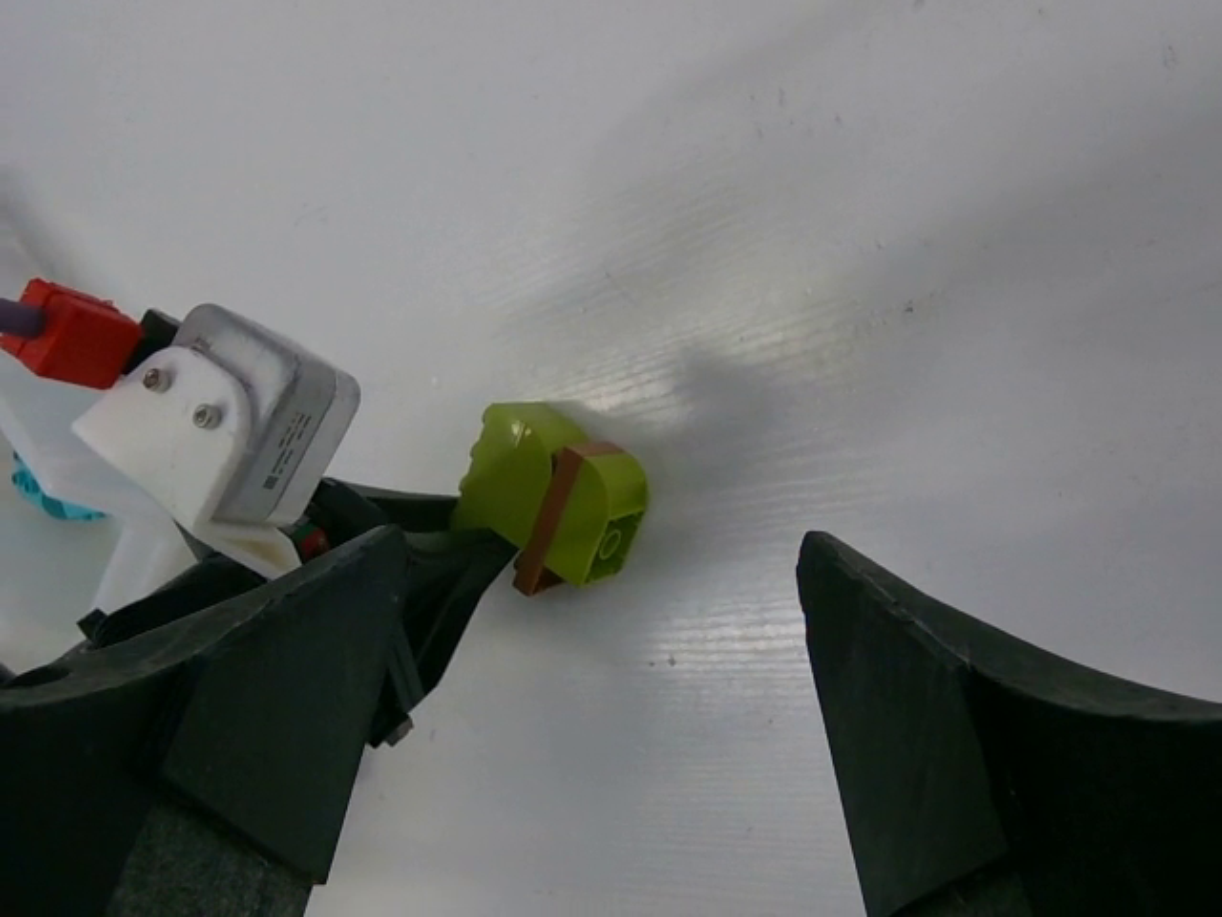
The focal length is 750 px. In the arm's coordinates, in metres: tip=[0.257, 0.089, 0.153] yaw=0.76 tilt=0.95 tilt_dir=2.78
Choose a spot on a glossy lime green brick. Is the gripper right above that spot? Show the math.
Glossy lime green brick: at (503, 488)
Spot straight below the gripper: (817, 486)
Error right in the picture ≈ -0.115 m
Error up in the picture ≈ -0.004 m
Picture right, in the arm's axes = (cos(yaw), sin(yaw)) = (cos(0.76), sin(0.76)) = (0.725, 0.689)
Picture up, in the arm's axes = (-sin(yaw), cos(yaw)) = (-0.689, 0.725)
Move = error right × picture right + error up × picture up = -0.115 × (0.725, 0.689) + (-0.004) × (-0.689, 0.725) = (-0.081, -0.082) m
Goal = tip + move = (0.257, 0.089) + (-0.081, -0.082) = (0.176, 0.007) m
Length of the move = √((-0.081)² + (-0.082)²) = 0.115 m
Lined up (within 0.02 m)? 0.115 ≥ 0.02, so no
